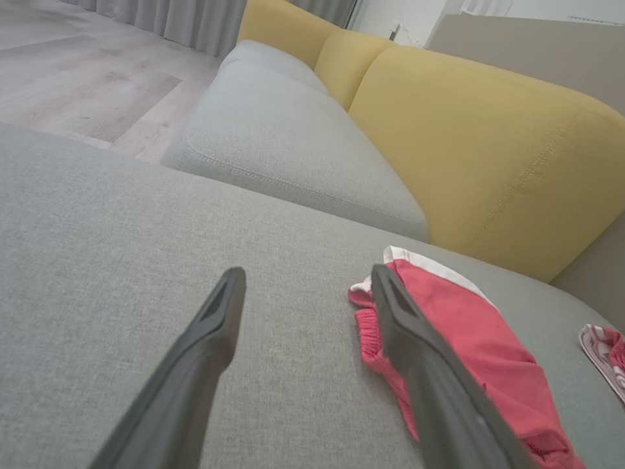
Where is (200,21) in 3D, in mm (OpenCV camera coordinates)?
(-1100, -2105, 3147)

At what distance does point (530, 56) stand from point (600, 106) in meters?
0.602

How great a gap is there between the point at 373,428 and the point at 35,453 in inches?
6.98

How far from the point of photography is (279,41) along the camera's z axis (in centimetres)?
253.1

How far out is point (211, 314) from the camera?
0.087 meters

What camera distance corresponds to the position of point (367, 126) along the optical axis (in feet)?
4.258

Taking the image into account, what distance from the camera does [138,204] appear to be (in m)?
0.293

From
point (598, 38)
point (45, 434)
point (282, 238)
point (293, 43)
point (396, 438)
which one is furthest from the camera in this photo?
point (293, 43)

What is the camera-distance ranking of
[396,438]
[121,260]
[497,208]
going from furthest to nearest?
[497,208] > [121,260] > [396,438]

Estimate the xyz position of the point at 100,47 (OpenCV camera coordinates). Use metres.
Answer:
(-1.381, -1.221, 2.041)

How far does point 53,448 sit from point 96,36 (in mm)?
2954

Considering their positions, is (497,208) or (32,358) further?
(497,208)

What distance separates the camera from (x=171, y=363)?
0.221 ft

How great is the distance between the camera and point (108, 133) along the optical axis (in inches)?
45.85

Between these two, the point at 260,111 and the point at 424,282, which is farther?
the point at 260,111

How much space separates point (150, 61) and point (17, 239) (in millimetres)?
2531

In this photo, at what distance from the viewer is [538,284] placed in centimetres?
58.1

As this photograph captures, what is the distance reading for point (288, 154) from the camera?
0.627 metres

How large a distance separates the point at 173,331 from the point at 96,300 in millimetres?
52

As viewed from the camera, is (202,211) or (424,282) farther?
(202,211)

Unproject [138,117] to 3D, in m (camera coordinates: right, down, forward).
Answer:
(-0.762, -0.512, 1.385)

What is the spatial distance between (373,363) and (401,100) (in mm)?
1069

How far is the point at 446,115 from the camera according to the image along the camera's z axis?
84.4cm
